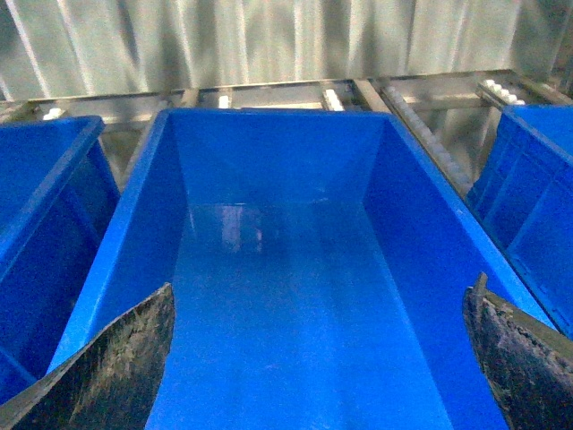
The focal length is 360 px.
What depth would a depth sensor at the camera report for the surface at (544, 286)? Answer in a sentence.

It's 44.9 cm away.

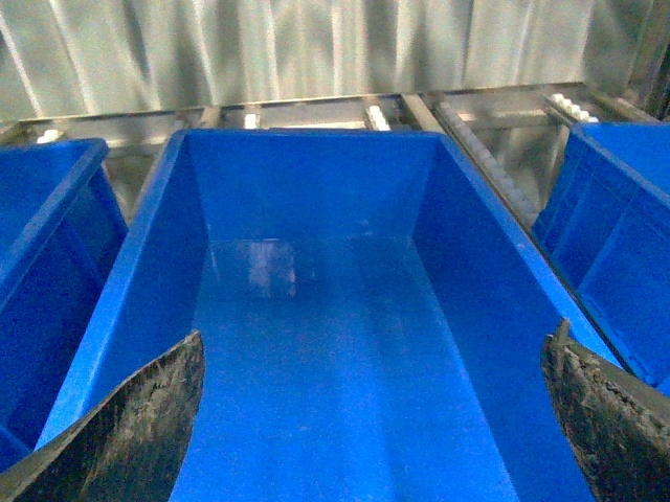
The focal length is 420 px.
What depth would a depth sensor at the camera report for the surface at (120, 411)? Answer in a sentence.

It's 7.4 cm away.

